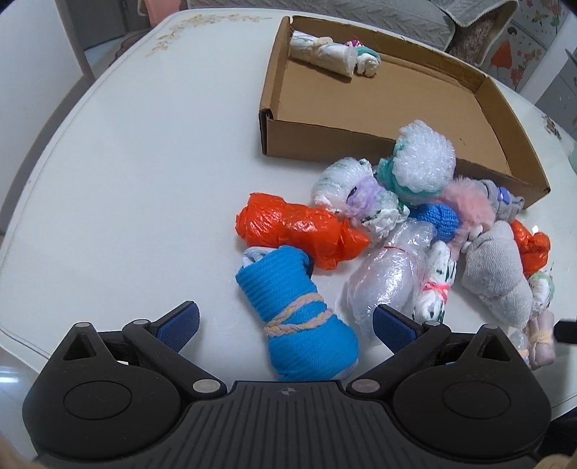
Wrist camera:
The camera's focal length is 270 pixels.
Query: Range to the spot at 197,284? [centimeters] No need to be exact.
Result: 17 cm.
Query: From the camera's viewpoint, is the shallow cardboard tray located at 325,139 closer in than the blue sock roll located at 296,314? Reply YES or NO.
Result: NO.
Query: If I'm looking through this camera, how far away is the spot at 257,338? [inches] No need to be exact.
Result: 6 in.
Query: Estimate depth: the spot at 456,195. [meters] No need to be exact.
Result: 0.17 m.
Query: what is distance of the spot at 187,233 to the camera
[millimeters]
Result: 181 mm.
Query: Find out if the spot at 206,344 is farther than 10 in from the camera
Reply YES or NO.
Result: NO.
